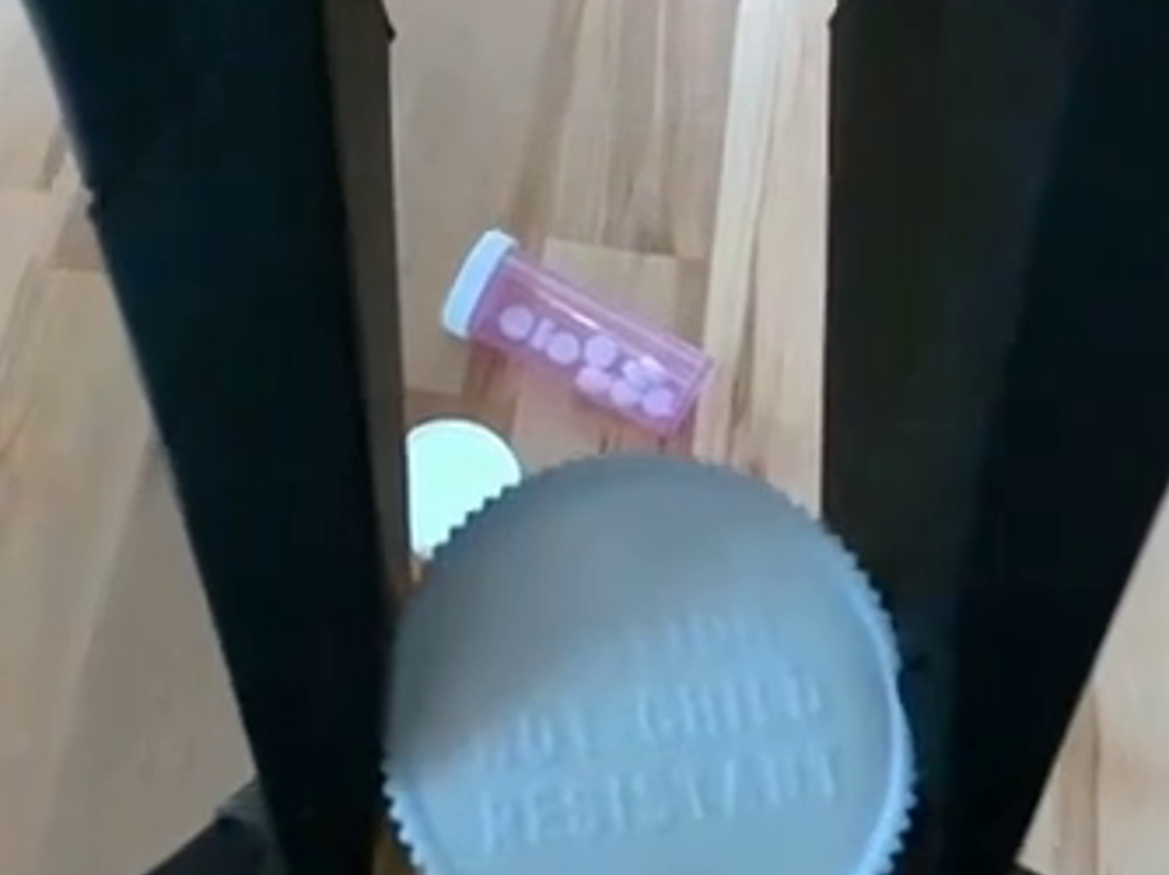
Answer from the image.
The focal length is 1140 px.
With the pink bottle at pixel <519, 309> as reference, camera depth of the white cap at pixel <649, 736>: closer.
For the white cap at pixel <649, 736> versus the pink bottle at pixel <519, 309> in the camera frame, the vertical direction is down.
